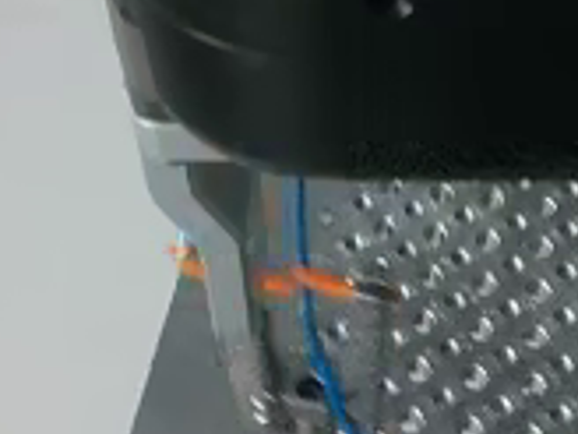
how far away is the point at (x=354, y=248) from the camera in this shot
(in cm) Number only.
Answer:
40
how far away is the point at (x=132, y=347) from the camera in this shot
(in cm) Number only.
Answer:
41
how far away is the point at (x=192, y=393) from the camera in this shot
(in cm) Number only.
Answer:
37
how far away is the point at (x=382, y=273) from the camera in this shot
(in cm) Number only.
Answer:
39
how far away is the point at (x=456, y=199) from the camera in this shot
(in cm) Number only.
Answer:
41
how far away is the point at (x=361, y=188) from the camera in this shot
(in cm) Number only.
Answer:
42
